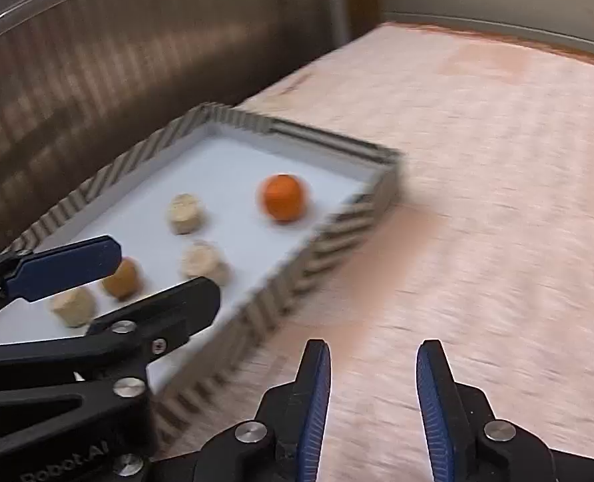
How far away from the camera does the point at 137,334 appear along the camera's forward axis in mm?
105

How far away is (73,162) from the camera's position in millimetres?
455

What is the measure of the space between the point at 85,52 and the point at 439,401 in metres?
0.52

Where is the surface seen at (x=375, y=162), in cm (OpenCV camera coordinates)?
(5.3, -5.4, 27.5)

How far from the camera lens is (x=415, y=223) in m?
0.26

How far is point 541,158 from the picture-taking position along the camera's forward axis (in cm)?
28.5

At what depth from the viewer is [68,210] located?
1.037 ft

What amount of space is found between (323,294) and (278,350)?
43mm

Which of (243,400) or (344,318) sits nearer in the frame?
(243,400)

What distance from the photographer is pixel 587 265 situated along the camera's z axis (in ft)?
0.67

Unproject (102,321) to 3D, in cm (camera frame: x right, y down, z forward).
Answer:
(-5.6, 2.2, 10.6)

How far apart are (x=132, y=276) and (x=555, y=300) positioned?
0.26m

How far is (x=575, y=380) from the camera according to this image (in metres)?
0.16

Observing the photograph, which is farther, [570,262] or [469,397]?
[570,262]

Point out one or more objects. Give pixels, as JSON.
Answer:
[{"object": "brown round fruit", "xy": [124, 278]}]

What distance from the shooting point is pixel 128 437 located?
7.6cm

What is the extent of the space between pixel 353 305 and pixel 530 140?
22.5 cm

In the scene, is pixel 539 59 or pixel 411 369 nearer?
pixel 411 369
